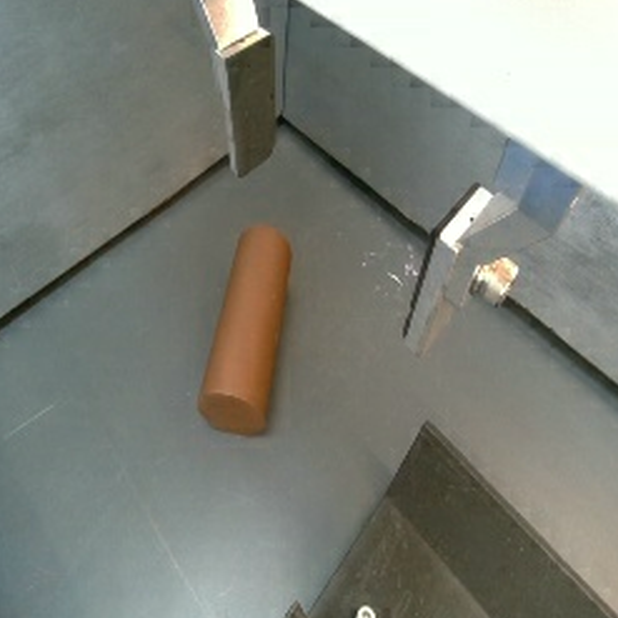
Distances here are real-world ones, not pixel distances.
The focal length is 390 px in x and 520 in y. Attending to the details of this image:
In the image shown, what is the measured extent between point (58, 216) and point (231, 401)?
18.6cm

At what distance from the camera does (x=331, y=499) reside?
8.94 inches

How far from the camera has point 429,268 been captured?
11.5cm

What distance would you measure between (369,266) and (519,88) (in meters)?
0.245

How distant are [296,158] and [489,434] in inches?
9.52

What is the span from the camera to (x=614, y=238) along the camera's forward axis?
10.10 inches

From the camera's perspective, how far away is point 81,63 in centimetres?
29.2

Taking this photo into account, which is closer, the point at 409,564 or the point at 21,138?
the point at 409,564

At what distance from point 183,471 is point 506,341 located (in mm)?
228

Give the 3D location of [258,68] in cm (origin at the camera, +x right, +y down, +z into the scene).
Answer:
(-1.6, -5.8, 12.5)

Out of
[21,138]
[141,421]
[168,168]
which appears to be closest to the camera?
[141,421]

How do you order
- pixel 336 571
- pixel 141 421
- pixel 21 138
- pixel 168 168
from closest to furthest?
pixel 336 571, pixel 141 421, pixel 21 138, pixel 168 168

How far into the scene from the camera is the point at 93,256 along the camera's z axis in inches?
12.20

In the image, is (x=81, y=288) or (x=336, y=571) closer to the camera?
(x=336, y=571)

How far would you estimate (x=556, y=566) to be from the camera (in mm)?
179

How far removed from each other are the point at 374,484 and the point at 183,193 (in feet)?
0.797

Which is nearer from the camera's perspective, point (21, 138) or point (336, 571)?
point (336, 571)

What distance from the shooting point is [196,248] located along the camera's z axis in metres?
0.316

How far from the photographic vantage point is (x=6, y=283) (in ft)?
0.895

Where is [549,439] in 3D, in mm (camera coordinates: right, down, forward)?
(151, 61, 247)

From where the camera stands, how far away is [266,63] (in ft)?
0.412

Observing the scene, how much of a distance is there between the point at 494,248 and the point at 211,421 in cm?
18.1

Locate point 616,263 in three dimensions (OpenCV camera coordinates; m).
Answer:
(0.200, -0.022, 0.256)
